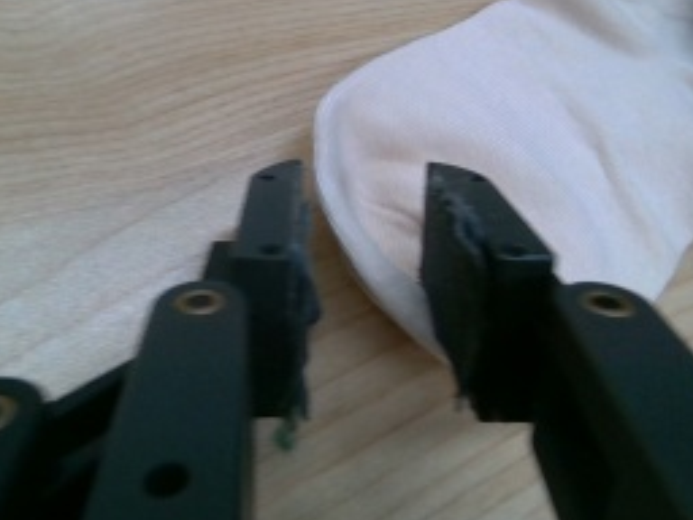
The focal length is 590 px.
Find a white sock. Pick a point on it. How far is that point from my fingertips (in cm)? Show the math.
Where the fingertips would meet: pixel (356, 242), depth ≈ 11.4 cm
White sock: pixel (615, 104), depth ≈ 15.9 cm
Ahead = object depth - fingertip depth = 15.9 - 11.4 = 4.5 cm
Right of the fingertips ≈ 7.5 cm
Down from the fingertips ≈ -3.4 cm
Straight-line distance = √(ahead² + right² + down²) = √(4.5² + 7.5² + (-3.4)²) = 9.4 cm
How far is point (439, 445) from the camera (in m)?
0.108
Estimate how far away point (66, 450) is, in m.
0.062
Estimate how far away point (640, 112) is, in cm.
16.1
